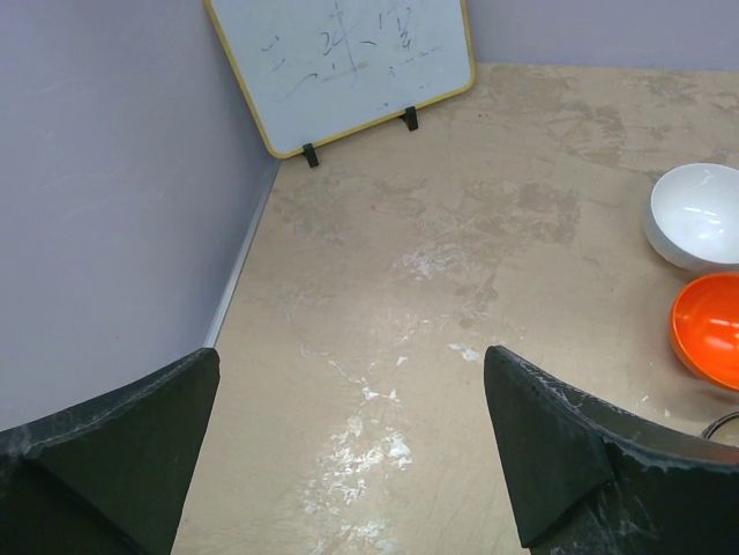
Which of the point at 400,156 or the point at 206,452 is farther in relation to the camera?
the point at 400,156

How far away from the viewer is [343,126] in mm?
599

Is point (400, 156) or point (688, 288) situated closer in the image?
point (688, 288)

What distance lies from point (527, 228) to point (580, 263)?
72 mm

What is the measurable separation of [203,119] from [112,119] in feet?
0.423

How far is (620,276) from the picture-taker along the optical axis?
1.610ft

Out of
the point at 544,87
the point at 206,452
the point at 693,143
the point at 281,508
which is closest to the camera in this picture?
the point at 281,508

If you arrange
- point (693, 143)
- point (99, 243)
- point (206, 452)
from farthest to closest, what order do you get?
1. point (693, 143)
2. point (206, 452)
3. point (99, 243)

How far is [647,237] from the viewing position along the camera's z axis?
19.92 inches

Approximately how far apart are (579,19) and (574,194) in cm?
24.4

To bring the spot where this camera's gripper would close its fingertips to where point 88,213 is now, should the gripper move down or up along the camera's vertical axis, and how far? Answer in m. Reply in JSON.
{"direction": "up", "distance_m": 0.084}

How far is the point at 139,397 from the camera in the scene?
100mm

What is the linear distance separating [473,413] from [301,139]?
40.1cm

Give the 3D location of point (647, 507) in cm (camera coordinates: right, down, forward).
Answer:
(3.7, 3.1, 6.1)

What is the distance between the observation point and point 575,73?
626mm

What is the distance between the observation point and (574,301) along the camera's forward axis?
1.595 ft

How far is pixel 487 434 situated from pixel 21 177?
1.480 ft

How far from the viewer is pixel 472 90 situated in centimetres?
63.7

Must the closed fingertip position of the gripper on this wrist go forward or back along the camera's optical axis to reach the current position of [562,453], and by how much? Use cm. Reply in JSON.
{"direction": "back", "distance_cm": 6.0}

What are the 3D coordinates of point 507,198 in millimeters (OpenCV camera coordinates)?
(163, -103, 553)

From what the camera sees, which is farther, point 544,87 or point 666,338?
point 544,87

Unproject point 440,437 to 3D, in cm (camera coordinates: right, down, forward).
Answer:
(6.5, 15.5, 44.5)

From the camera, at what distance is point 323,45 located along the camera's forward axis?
0.543 m

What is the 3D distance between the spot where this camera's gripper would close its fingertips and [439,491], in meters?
0.334

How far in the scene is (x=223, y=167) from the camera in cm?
56.1

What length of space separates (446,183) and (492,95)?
16.4 centimetres

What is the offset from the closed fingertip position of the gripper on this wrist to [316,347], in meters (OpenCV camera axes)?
(-0.057, 0.049, 0.354)
